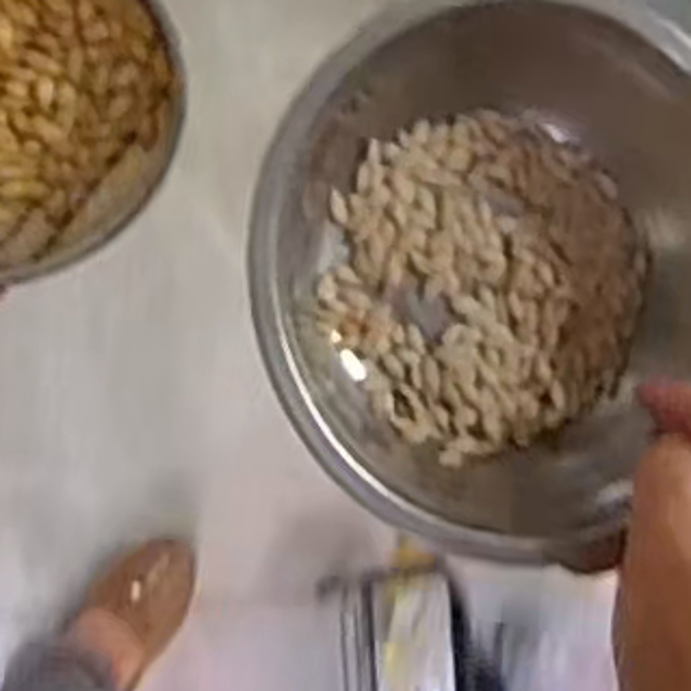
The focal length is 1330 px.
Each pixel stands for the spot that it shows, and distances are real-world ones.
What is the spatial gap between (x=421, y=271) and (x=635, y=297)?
7.9 cm

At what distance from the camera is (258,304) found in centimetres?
40.1

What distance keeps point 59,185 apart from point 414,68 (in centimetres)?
12.9

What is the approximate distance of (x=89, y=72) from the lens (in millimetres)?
452

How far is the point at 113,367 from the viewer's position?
1.33 metres

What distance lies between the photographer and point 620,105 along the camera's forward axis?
0.46 m

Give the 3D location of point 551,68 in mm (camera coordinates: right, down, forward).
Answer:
(72, -97, 465)

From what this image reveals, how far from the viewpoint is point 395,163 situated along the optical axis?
0.47 m

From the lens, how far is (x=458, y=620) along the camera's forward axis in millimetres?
1029

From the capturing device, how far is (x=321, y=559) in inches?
53.52

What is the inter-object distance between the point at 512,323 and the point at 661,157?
3.03 inches

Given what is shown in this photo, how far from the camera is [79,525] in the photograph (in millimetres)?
1301

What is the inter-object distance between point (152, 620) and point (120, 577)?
5.4 cm

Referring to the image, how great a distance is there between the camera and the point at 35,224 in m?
0.43

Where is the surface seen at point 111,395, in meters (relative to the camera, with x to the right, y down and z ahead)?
(-0.233, 0.050, 1.323)

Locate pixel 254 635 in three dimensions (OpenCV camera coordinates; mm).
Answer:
(-89, 278, 1310)

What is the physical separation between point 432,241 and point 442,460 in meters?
0.08

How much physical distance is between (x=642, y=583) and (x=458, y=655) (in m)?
0.64
